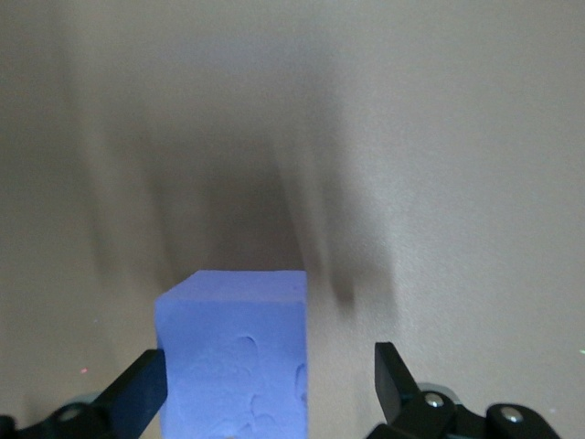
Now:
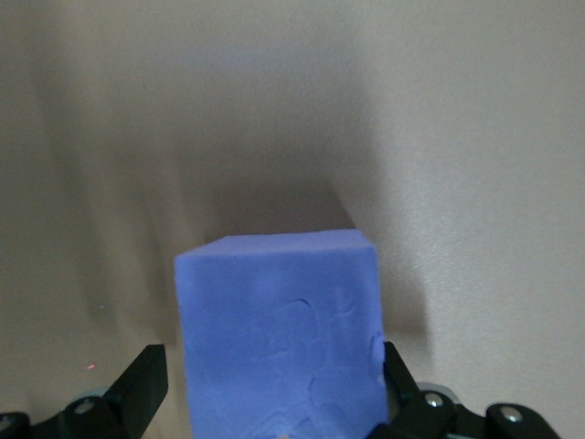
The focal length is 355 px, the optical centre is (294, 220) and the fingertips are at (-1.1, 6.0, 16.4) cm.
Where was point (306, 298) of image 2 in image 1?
[251, 336]
